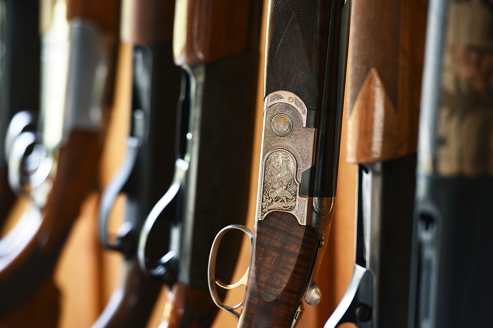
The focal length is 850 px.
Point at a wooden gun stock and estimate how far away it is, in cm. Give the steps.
Position in the image: (278, 270)
Edges: (263, 326), (292, 214)
Apparent size = √((292 − 263)² + (326 − 214)²) = 116 px
Physical size ≈ 10.9 cm
Distance from the camera = focal length × physical size ÷ apparent size = 850 × 10.9 ÷ 116 = 79.9 cm
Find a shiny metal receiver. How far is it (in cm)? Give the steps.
Position in the image: (283, 185)
Edges: (238, 316), (297, 96)
Apparent size = √((297 − 238)² + (316 − 96)²) = 228 px
Physical size ≈ 21.2 cm
Distance from the camera = focal length × physical size ÷ apparent size = 850 × 21.2 ÷ 228 = 79.0 cm
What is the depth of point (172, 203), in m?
1.04
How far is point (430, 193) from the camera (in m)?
0.78
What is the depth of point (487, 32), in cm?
74.8
